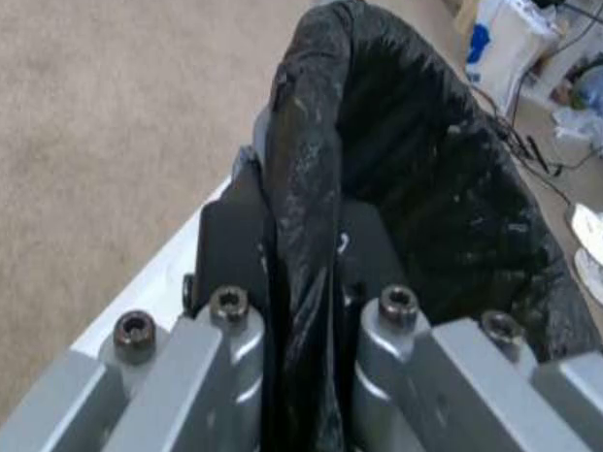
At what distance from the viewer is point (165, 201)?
30.91 inches

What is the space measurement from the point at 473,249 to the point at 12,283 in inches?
22.25

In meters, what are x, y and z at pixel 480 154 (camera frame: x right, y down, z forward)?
(0.079, -0.024, 0.221)

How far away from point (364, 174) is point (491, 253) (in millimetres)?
76

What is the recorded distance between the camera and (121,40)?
966 mm

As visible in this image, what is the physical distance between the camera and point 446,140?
21.6cm

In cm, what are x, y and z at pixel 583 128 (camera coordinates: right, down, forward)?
(121.5, -32.3, 220.0)

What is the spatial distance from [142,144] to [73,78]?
0.166 meters

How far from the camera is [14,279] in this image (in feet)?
1.884

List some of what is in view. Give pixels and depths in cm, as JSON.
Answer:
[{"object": "black liner", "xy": [318, 167], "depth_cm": 10.9}]

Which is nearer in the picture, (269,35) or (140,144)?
(140,144)

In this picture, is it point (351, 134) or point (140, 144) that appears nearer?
point (351, 134)

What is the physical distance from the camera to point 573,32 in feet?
7.148

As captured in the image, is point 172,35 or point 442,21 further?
point 442,21

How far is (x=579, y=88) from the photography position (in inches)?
93.28

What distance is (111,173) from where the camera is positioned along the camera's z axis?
0.756 meters

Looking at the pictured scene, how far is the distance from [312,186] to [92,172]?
71.8cm

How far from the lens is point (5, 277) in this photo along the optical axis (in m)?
0.570
